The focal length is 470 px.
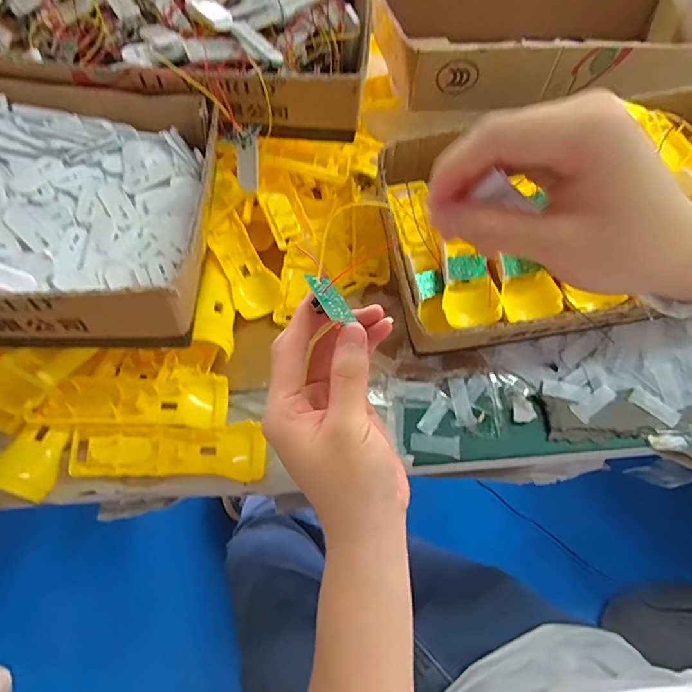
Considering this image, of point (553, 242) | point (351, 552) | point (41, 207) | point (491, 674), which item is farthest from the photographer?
point (491, 674)

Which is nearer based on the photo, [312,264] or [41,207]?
[41,207]

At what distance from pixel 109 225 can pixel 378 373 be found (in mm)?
277

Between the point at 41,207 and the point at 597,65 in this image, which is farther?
the point at 597,65

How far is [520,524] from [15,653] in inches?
44.65

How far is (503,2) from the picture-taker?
699mm

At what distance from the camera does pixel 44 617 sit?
3.317 ft

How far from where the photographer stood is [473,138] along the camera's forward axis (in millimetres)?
196

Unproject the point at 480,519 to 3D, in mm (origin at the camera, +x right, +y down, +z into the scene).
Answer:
(339, 440, 1198)

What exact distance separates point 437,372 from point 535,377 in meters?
0.106

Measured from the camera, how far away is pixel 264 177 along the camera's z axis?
1.642ft

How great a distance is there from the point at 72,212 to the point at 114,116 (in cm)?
10.8

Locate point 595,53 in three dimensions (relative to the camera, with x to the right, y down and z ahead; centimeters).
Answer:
(27.9, -32.7, 52.8)

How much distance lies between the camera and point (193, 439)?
421 millimetres

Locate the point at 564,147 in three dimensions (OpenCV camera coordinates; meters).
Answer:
(0.085, -0.077, 0.185)

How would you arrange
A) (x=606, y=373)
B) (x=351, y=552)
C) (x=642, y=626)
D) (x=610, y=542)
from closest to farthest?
(x=351, y=552)
(x=606, y=373)
(x=642, y=626)
(x=610, y=542)

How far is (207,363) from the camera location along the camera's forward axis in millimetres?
467

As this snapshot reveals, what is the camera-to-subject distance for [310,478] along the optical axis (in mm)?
254

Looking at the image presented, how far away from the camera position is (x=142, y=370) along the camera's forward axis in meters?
0.471

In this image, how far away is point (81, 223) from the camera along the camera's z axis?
382 mm

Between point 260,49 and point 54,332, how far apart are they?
12.18 inches

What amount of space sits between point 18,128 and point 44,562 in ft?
3.237
